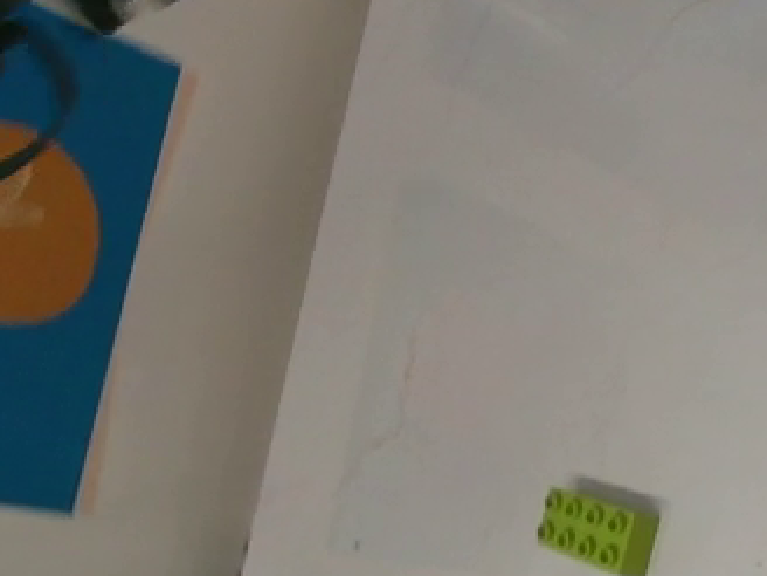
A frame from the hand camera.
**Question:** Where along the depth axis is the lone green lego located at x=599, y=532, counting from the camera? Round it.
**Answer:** ~0.46 metres

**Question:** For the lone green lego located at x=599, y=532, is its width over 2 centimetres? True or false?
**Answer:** true

